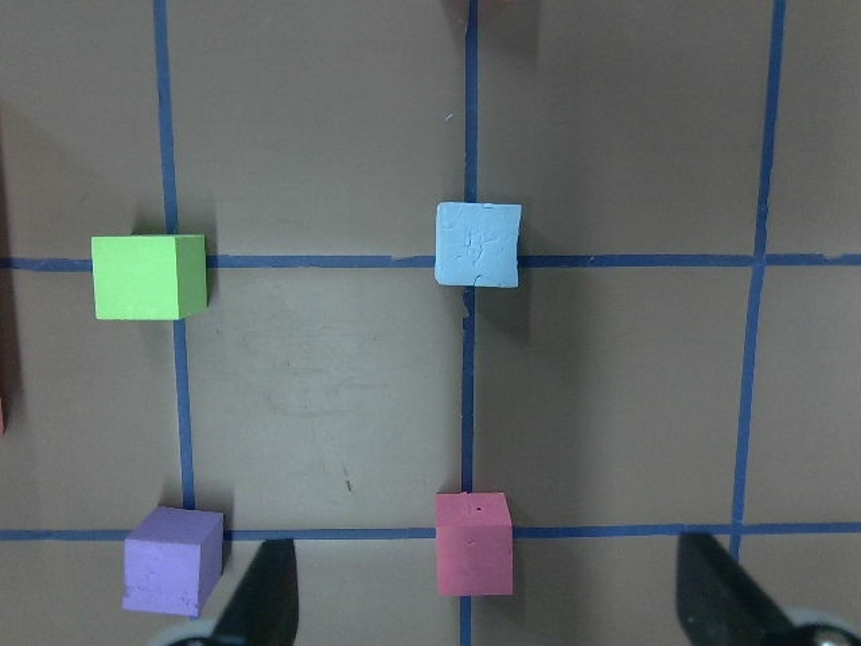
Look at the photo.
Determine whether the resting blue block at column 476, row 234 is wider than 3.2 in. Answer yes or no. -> no
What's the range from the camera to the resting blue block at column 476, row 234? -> The resting blue block at column 476, row 234 sits 45.0 cm from the camera.
